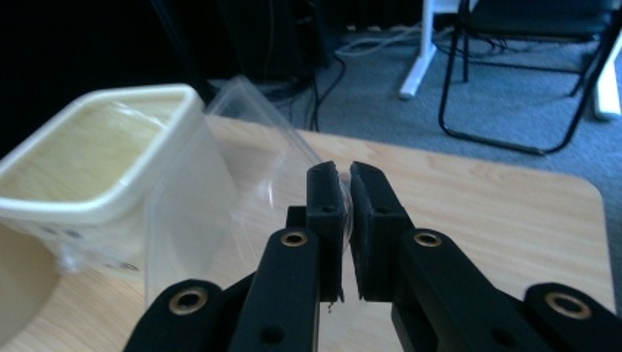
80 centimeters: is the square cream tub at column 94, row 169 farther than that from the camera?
no
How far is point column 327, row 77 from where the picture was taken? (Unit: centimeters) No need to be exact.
177 centimeters
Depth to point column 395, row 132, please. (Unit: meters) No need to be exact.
1.35 meters
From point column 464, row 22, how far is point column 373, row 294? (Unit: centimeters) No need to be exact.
118 centimeters
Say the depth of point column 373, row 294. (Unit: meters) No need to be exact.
0.08 meters
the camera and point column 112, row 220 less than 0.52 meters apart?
yes
